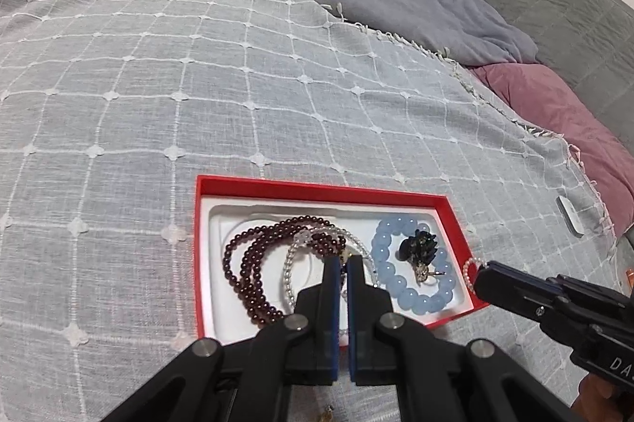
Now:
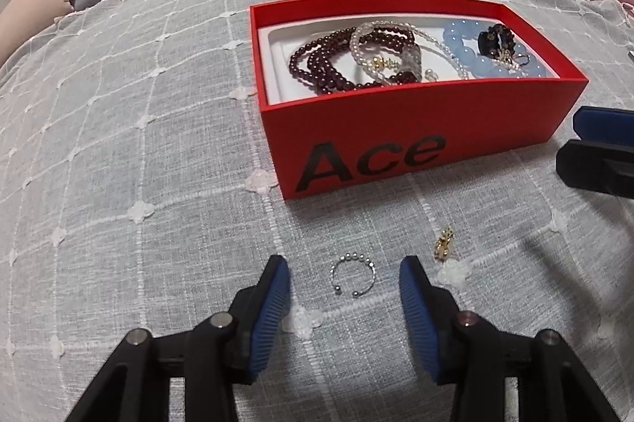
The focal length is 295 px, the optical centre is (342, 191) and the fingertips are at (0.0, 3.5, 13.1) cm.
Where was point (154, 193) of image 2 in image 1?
[87, 321]
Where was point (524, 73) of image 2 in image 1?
[432, 287]
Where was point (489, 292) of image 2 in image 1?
out of view
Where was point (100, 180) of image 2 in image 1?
[32, 275]
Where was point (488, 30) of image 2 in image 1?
[414, 234]
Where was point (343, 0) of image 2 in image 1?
[292, 185]
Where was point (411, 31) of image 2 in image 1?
[345, 234]
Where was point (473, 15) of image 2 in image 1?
[410, 206]
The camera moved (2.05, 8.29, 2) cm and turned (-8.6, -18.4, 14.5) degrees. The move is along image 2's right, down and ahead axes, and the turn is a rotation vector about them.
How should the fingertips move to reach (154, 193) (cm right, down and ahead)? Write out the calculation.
In image 1: (87, 321)
Lens distortion: too large to triangulate
Depth by eye ≈ 13.7 cm
Right of the camera ≈ -10.2 cm
Down from the camera ≈ 0.1 cm
From the fingertips = (right, down, depth) - fingertips = (-10.2, 0.1, 13.7) - (0.0, 3.5, 13.1) = (-10.2, -3.4, 0.6) cm
Would the fingertips close on that exact spot? no
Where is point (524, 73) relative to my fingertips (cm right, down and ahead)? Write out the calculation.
In image 1: (432, 287)
Lens distortion: too large to triangulate
Depth by eye ≈ 13.6 cm
Right of the camera ≈ 10.6 cm
Down from the camera ≈ -6.8 cm
From the fingertips = (right, down, depth) - fingertips = (10.6, -6.8, 13.6) - (0.0, 3.5, 13.1) = (10.6, -10.3, 0.5) cm
Would the fingertips close on that exact spot? no
